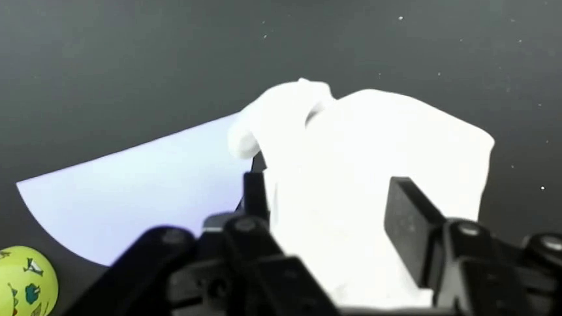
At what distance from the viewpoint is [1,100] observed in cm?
47.9

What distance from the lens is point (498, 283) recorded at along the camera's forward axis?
0.100m

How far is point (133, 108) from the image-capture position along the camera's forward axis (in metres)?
0.465

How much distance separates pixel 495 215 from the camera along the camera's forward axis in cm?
44.2

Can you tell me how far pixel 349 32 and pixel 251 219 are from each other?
34.4cm

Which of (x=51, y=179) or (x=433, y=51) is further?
(x=51, y=179)

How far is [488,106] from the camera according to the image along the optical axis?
435mm

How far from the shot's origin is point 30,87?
475mm

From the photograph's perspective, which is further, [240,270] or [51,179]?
[51,179]

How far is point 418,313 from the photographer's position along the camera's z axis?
10.0cm

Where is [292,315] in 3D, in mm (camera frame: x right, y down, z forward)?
(2, 28, 87)

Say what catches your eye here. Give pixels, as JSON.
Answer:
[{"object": "cloth", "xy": [363, 173]}]

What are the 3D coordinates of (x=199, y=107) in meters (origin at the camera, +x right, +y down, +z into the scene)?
(-0.079, -0.049, 0.459)

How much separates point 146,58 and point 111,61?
0.122 feet

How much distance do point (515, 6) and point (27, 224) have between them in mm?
512

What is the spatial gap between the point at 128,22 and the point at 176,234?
394 mm

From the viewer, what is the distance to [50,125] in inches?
18.73

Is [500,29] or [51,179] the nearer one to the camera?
[500,29]
